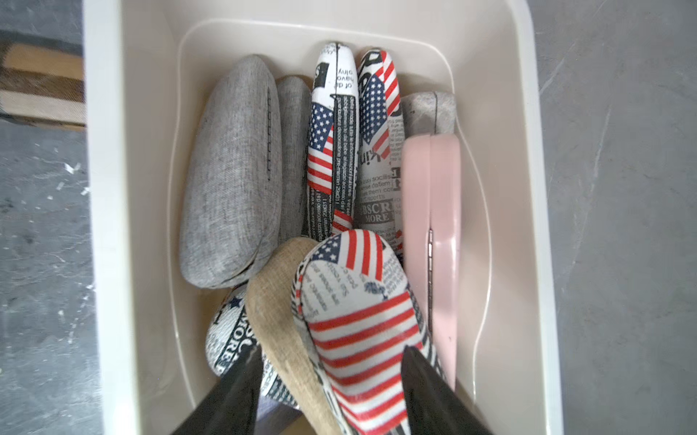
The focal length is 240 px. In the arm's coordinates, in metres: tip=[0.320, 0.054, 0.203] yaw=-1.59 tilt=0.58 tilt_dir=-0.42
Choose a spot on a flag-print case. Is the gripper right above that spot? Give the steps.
Flag-print case: at (358, 331)
Spot straight below the gripper: (333, 348)
Gap right in the picture ~ 0.011 m
Gap up in the picture ~ 0.005 m
Picture right, in the arm's axes = (cos(yaw), sin(yaw)) = (cos(-1.59), sin(-1.59)) = (-0.019, -1.000)
Picture up, in the arm's axes = (-sin(yaw), cos(yaw)) = (1.000, -0.019)
Move = gap right * picture right + gap up * picture up = 0.011 * (-0.019, -1.000) + 0.005 * (1.000, -0.019) = (0.005, -0.011) m
New position = tip + move = (0.320, 0.054) + (0.005, -0.011) = (0.325, 0.043) m
Distance to move = sqrt(0.005**2 + (-0.011)**2) = 0.012 m
Lined up (within 0.02 m)? 0.012 < 0.02, so yes
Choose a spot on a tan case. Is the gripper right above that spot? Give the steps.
Tan case: at (278, 301)
Spot straight below the gripper: (333, 348)
Gap right in the picture ~ -0.022 m
Gap up in the picture ~ 0.013 m
Picture right, in the arm's axes = (cos(yaw), sin(yaw)) = (cos(-1.59), sin(-1.59)) = (-0.019, -1.000)
Picture up, in the arm's axes = (-sin(yaw), cos(yaw)) = (1.000, -0.019)
Move = gap right * picture right + gap up * picture up = -0.022 * (-0.019, -1.000) + 0.013 * (1.000, -0.019) = (0.013, 0.022) m
New position = tip + move = (0.320, 0.054) + (0.013, 0.022) = (0.333, 0.076) m
Distance to move = sqrt(0.013**2 + 0.022**2) = 0.026 m
Lined up (within 0.02 m)? 0.026 >= 0.02, so no
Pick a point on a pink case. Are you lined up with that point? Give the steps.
Pink case: at (441, 233)
Spot straight below the gripper: (333, 348)
Gap right in the picture ~ 0.060 m
Gap up in the picture ~ 0.045 m
Picture right, in the arm's axes = (cos(yaw), sin(yaw)) = (cos(-1.59), sin(-1.59)) = (-0.019, -1.000)
Picture up, in the arm's axes = (-sin(yaw), cos(yaw)) = (1.000, -0.019)
Move = gap right * picture right + gap up * picture up = 0.060 * (-0.019, -1.000) + 0.045 * (1.000, -0.019) = (0.044, -0.061) m
New position = tip + move = (0.320, 0.054) + (0.044, -0.061) = (0.364, -0.007) m
Distance to move = sqrt(0.044**2 + (-0.061)**2) = 0.075 m
Lined up (within 0.02 m)? 0.075 >= 0.02, so no
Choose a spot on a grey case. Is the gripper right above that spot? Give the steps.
Grey case: at (234, 170)
Spot straight below the gripper: (333, 348)
Gap right in the picture ~ -0.044 m
Gap up in the picture ~ 0.073 m
Picture right, in the arm's axes = (cos(yaw), sin(yaw)) = (cos(-1.59), sin(-1.59)) = (-0.019, -1.000)
Picture up, in the arm's axes = (-sin(yaw), cos(yaw)) = (1.000, -0.019)
Move = gap right * picture right + gap up * picture up = -0.044 * (-0.019, -1.000) + 0.073 * (1.000, -0.019) = (0.074, 0.043) m
New position = tip + move = (0.320, 0.054) + (0.074, 0.043) = (0.394, 0.097) m
Distance to move = sqrt(0.074**2 + 0.043**2) = 0.086 m
Lined up (within 0.02 m)? 0.086 >= 0.02, so no
